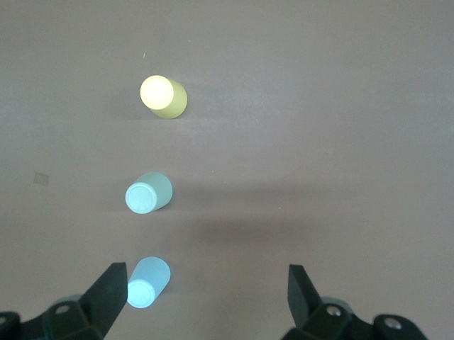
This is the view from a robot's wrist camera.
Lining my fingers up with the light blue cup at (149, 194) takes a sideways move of 12.3 centimetres to the left.
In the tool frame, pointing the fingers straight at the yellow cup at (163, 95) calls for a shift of 9.4 centimetres to the left and 15.1 centimetres up.
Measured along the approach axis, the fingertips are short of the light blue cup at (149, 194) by 30.9 centimetres.
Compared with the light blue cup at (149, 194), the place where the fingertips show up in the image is lower.
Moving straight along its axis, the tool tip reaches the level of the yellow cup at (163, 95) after 31.1 centimetres.
